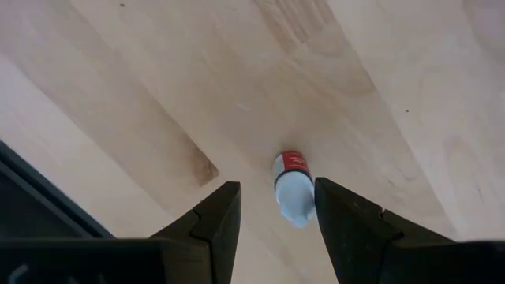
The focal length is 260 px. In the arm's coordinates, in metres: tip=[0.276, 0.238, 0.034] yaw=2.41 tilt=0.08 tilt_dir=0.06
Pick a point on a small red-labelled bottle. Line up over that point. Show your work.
Small red-labelled bottle: at (293, 188)
Spot straight below the gripper: (278, 182)
Offset right in the picture: about 0.006 m
Offset up in the picture: about 0.000 m
Picture right, in the arm's axes = (cos(yaw), sin(yaw)) = (cos(2.41), sin(2.41)) = (-0.744, 0.668)
Picture up, in the arm's axes = (-sin(yaw), cos(yaw)) = (-0.668, -0.744)
Move = offset right * picture right + offset up * picture up = 0.006 * (-0.744, 0.668) + 0.000 * (-0.668, -0.744) = (-0.004, 0.004) m
Goal = tip + move = (0.276, 0.238) + (-0.004, 0.004) = (0.272, 0.242) m
Distance to move = sqrt((-0.004)^2 + 0.004^2) = 0.006 m
Already lined up (within 0.02 m)? 0.006 < 0.02, so yes
